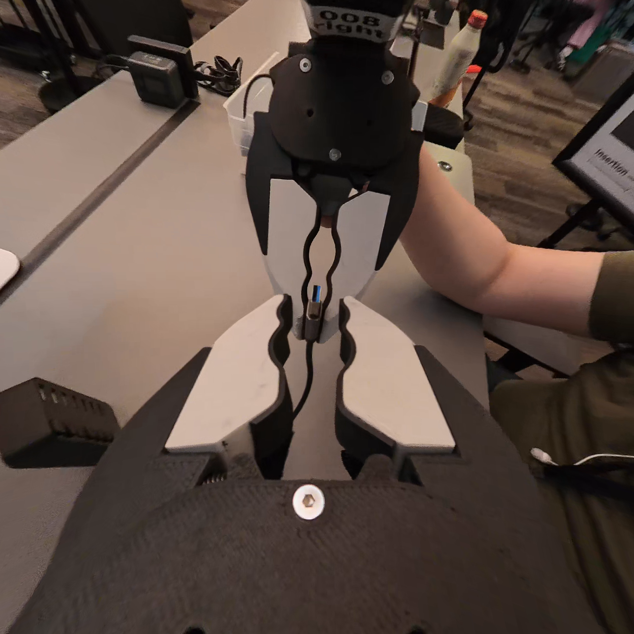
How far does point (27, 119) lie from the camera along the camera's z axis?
1426mm

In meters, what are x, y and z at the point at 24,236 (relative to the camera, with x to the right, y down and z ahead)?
(-0.369, -0.101, 0.336)

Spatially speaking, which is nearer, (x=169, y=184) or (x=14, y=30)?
(x=169, y=184)

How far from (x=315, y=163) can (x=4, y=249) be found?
0.422 metres

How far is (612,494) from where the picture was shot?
257 millimetres

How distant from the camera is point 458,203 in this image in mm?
282

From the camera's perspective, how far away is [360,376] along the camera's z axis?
0.268 ft

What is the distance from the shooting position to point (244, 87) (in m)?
0.391

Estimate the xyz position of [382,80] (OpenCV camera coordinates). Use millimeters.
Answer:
(32, -115, 129)

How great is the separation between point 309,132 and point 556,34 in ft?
16.498

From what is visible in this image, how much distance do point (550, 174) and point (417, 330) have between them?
99.57 inches

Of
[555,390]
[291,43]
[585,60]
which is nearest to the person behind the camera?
[291,43]

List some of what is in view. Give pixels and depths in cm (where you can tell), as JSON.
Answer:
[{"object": "black cable", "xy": [310, 374]}, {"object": "black hub", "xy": [51, 422], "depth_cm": 16.7}, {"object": "USB plug", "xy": [314, 310], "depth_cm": 14.6}, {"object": "grey table", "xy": [144, 261], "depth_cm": 34.7}]

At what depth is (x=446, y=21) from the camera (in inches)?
42.76

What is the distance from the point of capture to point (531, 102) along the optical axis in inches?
99.72

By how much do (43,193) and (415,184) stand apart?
0.500 metres

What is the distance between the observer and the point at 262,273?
0.368 meters

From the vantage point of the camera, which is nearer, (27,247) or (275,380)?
(275,380)
